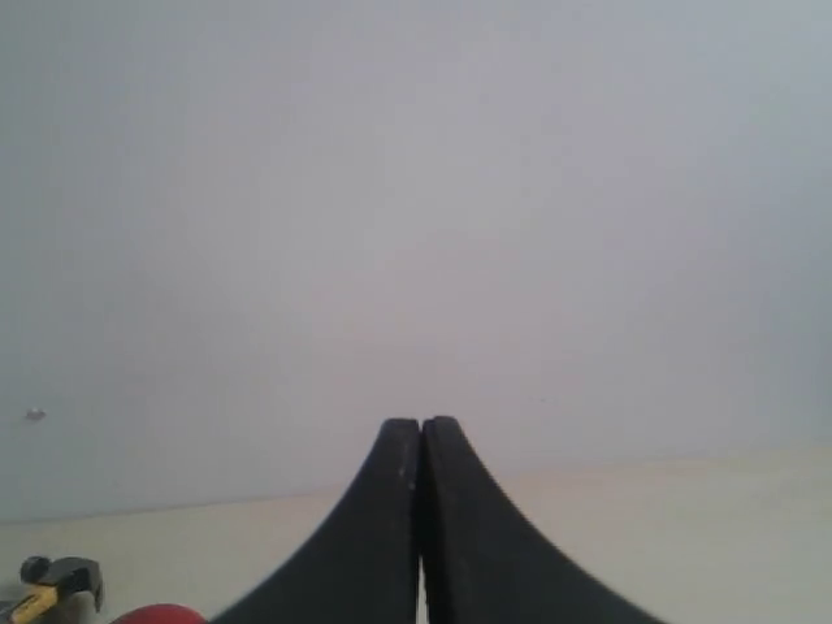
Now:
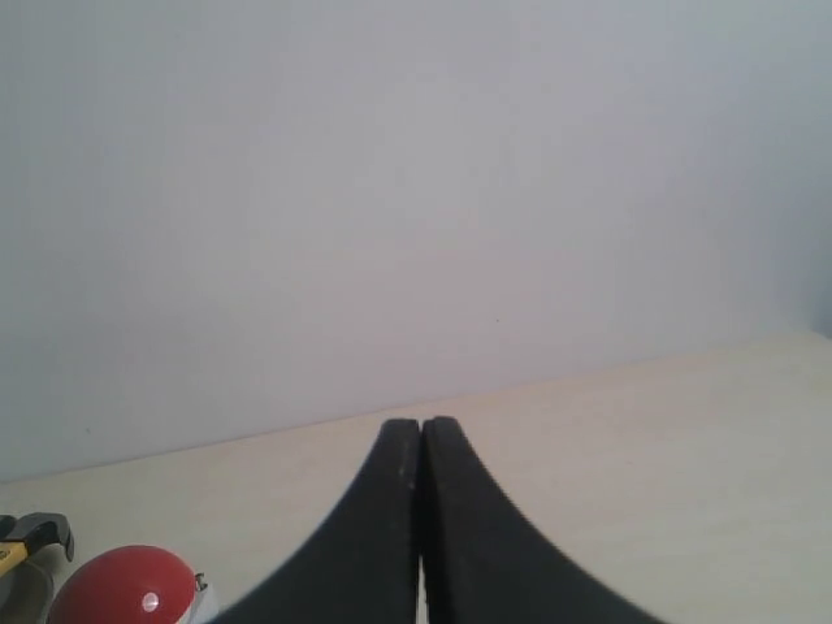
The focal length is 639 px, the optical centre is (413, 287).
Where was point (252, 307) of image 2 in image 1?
[300, 370]
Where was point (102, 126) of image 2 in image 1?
[180, 189]
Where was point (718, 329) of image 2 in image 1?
[769, 435]
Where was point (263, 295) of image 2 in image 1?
[311, 359]
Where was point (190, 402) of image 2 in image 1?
[229, 459]
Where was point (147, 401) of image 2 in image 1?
[188, 453]
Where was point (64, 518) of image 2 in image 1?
[97, 565]
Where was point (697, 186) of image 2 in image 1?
[753, 288]
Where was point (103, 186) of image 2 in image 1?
[174, 243]
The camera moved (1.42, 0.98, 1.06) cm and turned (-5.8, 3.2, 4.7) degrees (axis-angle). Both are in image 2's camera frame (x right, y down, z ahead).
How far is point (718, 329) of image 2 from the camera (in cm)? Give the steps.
Match in image 1: (769, 435)
Lens distortion: small
Without the rotation = (769, 435) rotated by (5.8, -3.2, -4.7) degrees = (726, 338)
Shift in y = 338 - 329 = 9 px, too small to triangulate
Depth: about 70.1 cm
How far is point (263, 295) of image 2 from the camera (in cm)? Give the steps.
Match in image 1: (311, 359)
Lens distortion: small
Without the rotation = (311, 359) rotated by (5.8, -3.2, -4.7) degrees = (279, 304)
Shift in x = 279 - 263 = 16 px
Pixels from centre = 279 - 413 = -134 px
Depth = (focal length * move right - pixels from centre * move ahead) / shift = (639 * 1.42 - (-134) * 1.06) / 16 = (907.38 - (-142.04)) / 16 = 1049.42 / 16 = 65.6 cm
